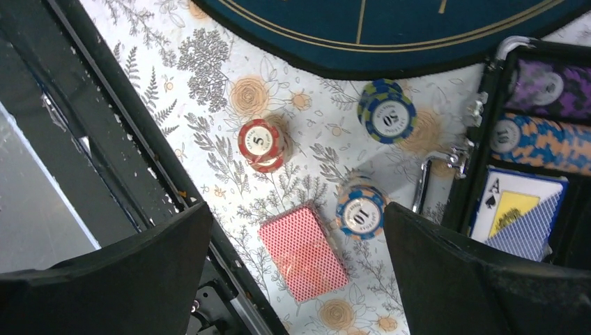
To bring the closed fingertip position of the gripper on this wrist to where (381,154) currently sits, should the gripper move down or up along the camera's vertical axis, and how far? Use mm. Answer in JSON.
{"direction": "up", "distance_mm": 35}

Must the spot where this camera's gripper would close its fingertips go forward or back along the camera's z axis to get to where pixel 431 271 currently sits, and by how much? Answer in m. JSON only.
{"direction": "back", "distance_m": 0.054}

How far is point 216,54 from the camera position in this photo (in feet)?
1.032

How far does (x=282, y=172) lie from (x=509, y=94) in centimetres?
21.5

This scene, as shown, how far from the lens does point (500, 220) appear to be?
0.886 feet

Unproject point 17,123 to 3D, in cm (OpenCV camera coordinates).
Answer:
(-34.3, -5.8, 36.3)

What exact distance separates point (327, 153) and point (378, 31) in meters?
0.126

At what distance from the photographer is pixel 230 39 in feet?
1.015

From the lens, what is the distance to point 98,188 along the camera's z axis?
0.361m

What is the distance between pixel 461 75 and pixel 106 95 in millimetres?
380

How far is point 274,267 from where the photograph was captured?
345 millimetres

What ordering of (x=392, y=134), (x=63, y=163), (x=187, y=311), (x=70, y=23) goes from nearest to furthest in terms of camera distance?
(x=187, y=311)
(x=392, y=134)
(x=70, y=23)
(x=63, y=163)

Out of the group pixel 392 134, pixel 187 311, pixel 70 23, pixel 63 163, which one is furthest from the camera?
pixel 63 163

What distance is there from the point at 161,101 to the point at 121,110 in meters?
0.054

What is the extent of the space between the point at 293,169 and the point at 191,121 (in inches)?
4.94

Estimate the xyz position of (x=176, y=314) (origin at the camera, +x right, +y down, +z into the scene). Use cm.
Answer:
(-4.3, 5.1, 10.7)

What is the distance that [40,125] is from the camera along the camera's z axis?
1.176 feet

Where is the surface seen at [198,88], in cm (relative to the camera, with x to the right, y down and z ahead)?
(-10.8, -8.8, 32.4)

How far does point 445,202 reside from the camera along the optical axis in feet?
0.987

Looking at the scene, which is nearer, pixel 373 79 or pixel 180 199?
pixel 373 79

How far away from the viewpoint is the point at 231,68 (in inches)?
12.38

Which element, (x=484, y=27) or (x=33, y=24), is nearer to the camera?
(x=484, y=27)

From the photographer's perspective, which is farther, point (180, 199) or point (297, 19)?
point (180, 199)

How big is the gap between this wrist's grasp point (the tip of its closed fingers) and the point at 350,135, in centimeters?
17.5

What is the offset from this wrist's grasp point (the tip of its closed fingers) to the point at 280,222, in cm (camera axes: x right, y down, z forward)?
(-1.8, 3.5, 16.2)

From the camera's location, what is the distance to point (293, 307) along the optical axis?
1.150 feet

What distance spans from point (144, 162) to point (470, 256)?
0.352m
